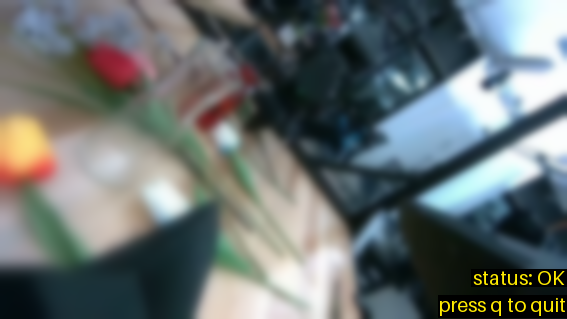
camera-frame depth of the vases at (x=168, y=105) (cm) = 22
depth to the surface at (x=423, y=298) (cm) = 87
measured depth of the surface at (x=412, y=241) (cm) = 10
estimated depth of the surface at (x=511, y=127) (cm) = 68
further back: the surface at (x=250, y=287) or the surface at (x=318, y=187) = surface at (x=318, y=187)
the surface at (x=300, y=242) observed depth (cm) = 50
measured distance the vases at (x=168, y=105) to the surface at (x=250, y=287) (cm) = 22
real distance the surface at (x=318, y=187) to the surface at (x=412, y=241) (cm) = 70
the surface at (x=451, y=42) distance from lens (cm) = 473
